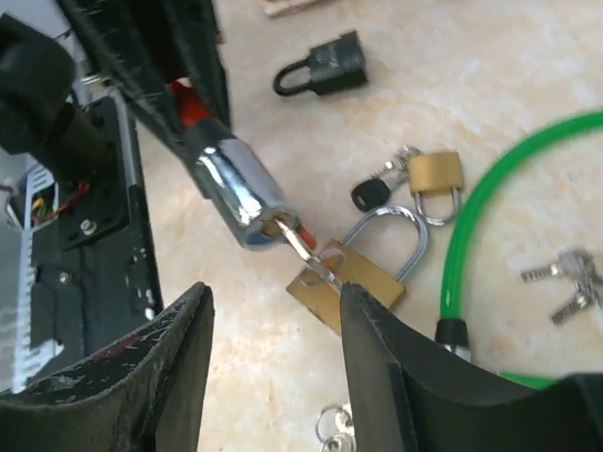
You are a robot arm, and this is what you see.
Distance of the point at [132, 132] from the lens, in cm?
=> 50.9 cm or so.
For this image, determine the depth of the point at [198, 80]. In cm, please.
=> Looks like 21.9 cm.
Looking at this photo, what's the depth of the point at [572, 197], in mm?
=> Looks like 319 mm.
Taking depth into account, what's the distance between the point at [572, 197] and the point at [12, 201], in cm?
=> Close to 52.3 cm.
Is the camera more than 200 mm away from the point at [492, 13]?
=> Yep.
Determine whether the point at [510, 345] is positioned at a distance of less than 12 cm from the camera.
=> Nope.
